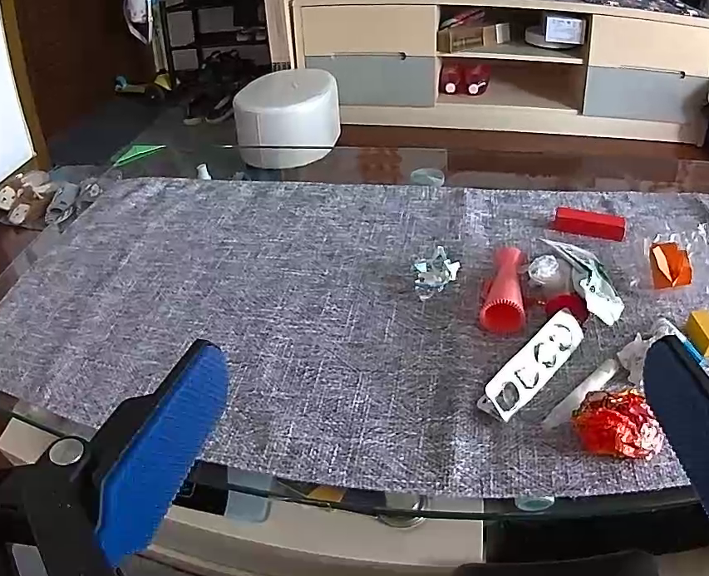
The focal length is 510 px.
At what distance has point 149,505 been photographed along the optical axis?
0.083 m

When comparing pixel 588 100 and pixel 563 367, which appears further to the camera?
pixel 588 100

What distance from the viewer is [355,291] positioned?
0.480 meters

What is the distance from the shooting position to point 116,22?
2.081 meters

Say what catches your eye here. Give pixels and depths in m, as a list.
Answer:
- small silver-blue foil scrap [436,273]: 0.464 m
- white-green pouch [593,283]: 0.407 m
- grey cloth [273,312]: 0.466 m
- white blister pack [534,366]: 0.363 m
- red cone [503,292]: 0.412 m
- crumpled red foil wrapper [617,425]: 0.296 m

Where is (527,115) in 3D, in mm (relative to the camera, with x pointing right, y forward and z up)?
(578, 1583, 577)

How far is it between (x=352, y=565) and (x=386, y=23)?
154.5 centimetres

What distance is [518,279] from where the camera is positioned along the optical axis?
43.8cm

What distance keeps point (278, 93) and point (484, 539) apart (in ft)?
4.304

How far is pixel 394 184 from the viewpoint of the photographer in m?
0.643

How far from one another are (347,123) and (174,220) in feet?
4.158

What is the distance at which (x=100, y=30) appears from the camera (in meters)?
2.111

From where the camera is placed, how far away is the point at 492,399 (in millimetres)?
343

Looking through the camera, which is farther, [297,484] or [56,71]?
[56,71]

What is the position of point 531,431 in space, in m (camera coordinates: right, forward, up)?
(0.121, 0.341, -0.106)

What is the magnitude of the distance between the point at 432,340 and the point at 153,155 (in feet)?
1.908

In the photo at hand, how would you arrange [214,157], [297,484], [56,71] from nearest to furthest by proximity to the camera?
[297,484] → [214,157] → [56,71]

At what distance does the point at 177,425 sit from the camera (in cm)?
9.6
